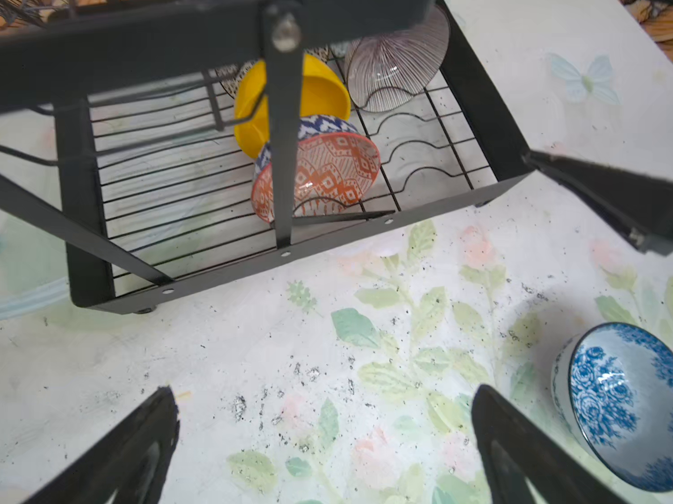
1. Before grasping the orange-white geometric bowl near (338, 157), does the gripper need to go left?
no
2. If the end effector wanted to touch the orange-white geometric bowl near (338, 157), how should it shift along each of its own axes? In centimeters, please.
right: 1.5 centimeters, up: 2.0 centimeters, forward: 22.6 centimeters
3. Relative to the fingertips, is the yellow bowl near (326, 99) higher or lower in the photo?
higher
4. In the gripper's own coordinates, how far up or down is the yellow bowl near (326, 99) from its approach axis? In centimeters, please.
up: 6.7 centimeters
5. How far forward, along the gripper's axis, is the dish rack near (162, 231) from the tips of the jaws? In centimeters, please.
~21.1 centimeters
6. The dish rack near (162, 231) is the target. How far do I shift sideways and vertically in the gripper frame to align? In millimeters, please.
left: 160 millimeters, down: 45 millimeters
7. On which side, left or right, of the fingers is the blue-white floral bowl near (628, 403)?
right
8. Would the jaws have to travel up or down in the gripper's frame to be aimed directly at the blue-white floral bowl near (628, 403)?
down
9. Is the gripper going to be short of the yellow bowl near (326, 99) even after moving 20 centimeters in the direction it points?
yes
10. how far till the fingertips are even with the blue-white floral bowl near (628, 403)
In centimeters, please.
~12.3 centimeters
